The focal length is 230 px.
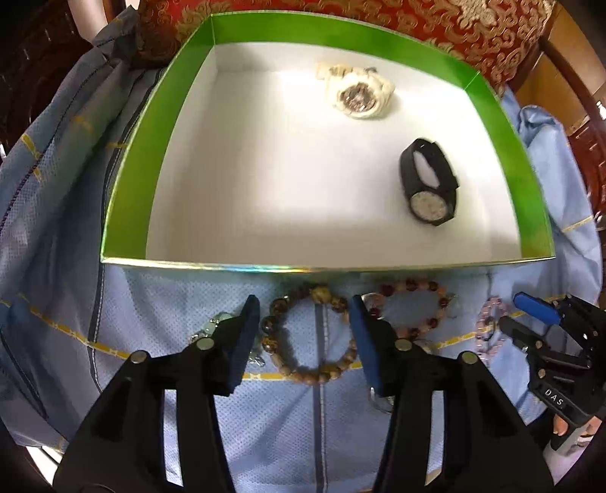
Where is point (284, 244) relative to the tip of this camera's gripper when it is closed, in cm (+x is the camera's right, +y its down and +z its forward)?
(-1.1, -3.3, 1.6)

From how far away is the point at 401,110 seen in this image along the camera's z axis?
0.633 feet

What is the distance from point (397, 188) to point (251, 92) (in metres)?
0.151

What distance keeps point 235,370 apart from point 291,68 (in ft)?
0.787

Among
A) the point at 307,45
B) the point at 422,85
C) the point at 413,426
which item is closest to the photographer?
the point at 413,426

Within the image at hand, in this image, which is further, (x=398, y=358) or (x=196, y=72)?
(x=196, y=72)

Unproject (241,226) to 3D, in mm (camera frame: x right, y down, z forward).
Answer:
(-39, -9, 145)

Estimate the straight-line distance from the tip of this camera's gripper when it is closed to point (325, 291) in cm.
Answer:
1.6

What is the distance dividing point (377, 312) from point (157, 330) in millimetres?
145

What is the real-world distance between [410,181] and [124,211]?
169 millimetres

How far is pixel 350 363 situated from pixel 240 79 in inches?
9.94

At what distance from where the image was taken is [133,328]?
11.6cm

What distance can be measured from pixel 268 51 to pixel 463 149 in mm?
218

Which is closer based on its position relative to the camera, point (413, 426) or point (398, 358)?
point (413, 426)

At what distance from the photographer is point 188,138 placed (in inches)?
5.51

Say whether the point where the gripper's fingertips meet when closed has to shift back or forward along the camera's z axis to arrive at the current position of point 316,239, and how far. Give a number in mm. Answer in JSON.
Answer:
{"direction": "forward", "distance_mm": 20}

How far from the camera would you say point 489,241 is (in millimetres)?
169

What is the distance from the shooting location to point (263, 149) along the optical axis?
161 millimetres

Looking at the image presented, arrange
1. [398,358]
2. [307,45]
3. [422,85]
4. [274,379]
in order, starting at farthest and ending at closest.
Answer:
[422,85]
[307,45]
[274,379]
[398,358]

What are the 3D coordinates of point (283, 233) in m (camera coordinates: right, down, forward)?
(-0.012, -0.005, 0.148)

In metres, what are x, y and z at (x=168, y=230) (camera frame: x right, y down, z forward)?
(-0.082, -0.007, 0.126)

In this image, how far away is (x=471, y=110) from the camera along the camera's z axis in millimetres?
173

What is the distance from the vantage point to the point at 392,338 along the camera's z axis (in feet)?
0.270

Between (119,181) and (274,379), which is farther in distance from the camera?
(274,379)

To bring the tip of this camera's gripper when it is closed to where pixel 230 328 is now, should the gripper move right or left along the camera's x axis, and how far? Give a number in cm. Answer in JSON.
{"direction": "left", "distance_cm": 2.9}

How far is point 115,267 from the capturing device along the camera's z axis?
0.122 m

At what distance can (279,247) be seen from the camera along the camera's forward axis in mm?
146
